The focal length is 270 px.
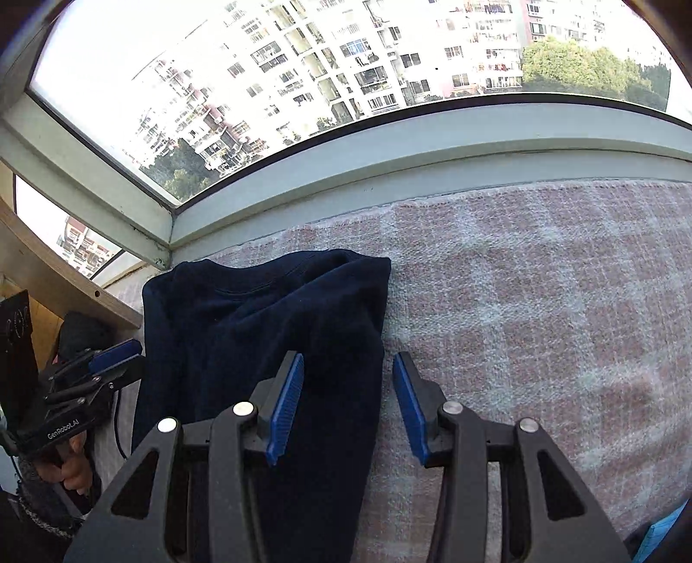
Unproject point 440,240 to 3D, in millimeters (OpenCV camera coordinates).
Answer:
(57, -31, 155)

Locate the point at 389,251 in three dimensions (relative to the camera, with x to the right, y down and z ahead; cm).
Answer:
(2.7, -2.5, 16.6)

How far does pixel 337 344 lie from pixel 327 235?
0.300ft

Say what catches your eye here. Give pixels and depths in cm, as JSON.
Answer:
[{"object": "pink checked cloth", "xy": [541, 303], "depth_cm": 11.5}]

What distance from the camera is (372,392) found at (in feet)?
0.41

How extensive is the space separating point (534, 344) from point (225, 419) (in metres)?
0.14

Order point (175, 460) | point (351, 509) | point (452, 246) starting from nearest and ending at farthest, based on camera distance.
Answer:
point (175, 460) → point (351, 509) → point (452, 246)

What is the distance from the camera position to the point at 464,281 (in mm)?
139

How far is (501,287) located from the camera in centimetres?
12.8

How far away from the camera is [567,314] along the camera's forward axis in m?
0.10

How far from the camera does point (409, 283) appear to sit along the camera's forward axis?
15.3 cm

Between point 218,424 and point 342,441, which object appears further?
point 342,441

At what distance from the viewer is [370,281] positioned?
0.475 feet

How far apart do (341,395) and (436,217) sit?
4.77 inches

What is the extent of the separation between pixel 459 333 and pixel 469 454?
8.4 cm

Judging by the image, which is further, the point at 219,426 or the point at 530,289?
the point at 530,289

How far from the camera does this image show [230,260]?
0.753 feet

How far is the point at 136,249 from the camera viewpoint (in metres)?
0.25
